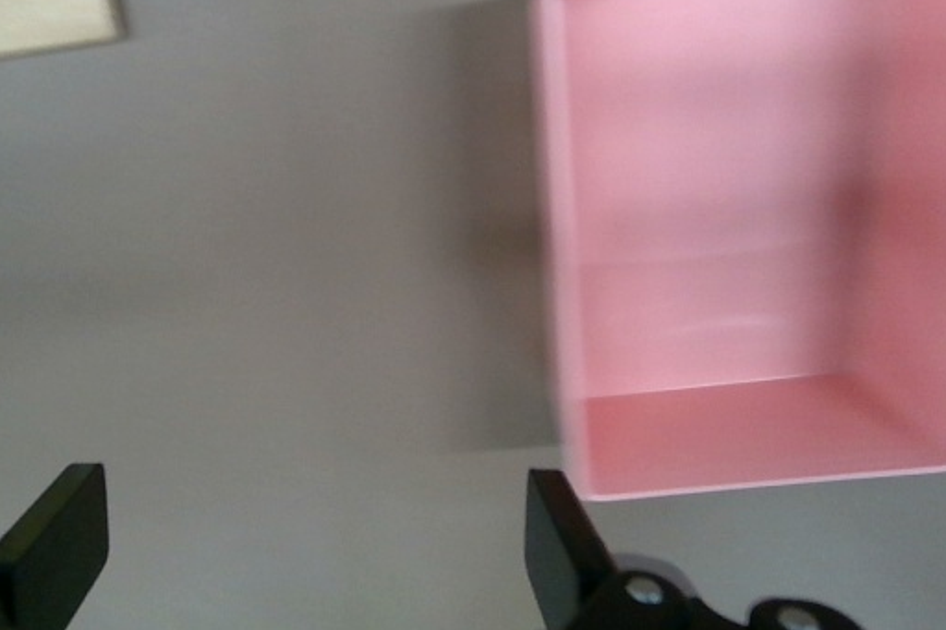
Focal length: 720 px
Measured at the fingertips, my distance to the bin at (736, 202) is 16.6 inches.
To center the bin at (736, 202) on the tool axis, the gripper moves 10.4 inches right and 1.4 inches up.
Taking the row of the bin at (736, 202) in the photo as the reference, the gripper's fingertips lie below it.
